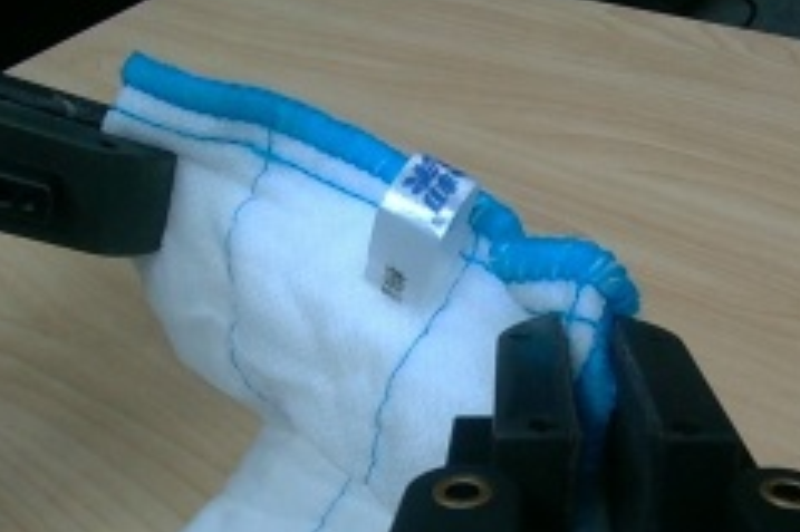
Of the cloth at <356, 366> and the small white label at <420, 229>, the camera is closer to the small white label.
